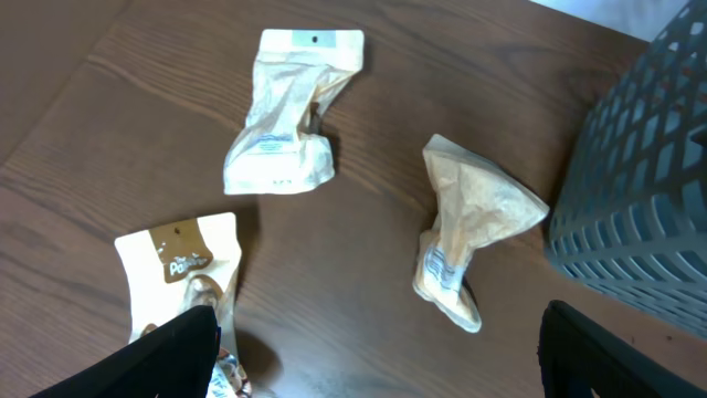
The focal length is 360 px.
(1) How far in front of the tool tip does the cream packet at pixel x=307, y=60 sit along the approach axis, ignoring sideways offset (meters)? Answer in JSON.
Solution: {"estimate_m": 0.411}
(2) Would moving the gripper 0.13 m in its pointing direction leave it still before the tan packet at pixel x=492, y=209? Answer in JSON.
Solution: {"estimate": true}
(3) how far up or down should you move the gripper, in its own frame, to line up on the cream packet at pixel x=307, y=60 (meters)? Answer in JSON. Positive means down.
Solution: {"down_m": -0.031}
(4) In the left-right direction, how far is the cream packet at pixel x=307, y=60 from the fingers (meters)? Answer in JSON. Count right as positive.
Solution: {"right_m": -0.061}
